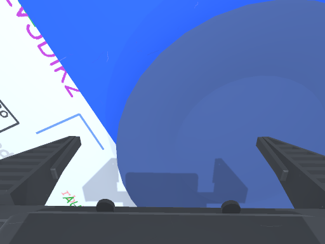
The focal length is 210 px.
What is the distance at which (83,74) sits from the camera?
170mm

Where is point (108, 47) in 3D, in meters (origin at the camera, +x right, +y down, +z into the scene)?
(-0.041, -0.057, 0.161)

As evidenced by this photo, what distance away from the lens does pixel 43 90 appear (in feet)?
0.58

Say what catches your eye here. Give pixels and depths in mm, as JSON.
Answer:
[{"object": "plate", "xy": [226, 108], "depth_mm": 181}]

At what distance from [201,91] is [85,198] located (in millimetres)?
168

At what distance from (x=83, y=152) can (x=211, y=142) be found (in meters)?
0.12

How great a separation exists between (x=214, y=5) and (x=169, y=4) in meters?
0.03

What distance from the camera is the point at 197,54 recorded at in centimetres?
15.1

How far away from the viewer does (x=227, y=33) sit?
145 mm

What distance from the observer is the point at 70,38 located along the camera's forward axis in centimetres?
15.8

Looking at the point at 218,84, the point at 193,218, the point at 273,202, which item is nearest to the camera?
the point at 193,218

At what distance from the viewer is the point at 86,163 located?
21.0cm

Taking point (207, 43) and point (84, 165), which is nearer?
point (207, 43)

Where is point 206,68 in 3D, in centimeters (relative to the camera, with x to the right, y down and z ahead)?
(3.3, -4.0, 15.9)

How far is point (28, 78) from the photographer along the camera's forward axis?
6.78 inches

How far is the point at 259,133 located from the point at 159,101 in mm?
97

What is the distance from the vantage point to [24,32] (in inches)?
6.18

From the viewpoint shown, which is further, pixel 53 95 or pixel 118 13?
pixel 53 95
